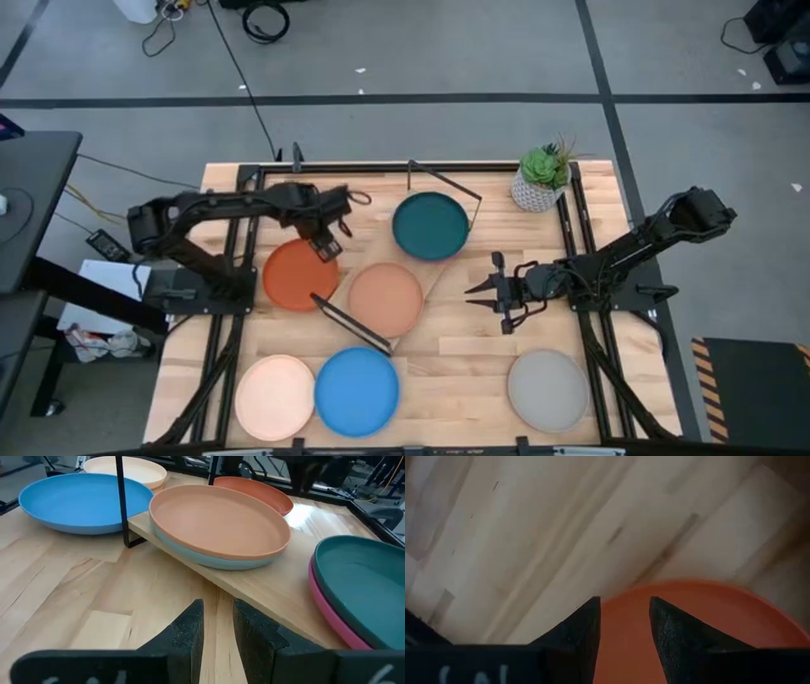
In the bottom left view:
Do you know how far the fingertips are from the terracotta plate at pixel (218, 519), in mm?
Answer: 214 millimeters
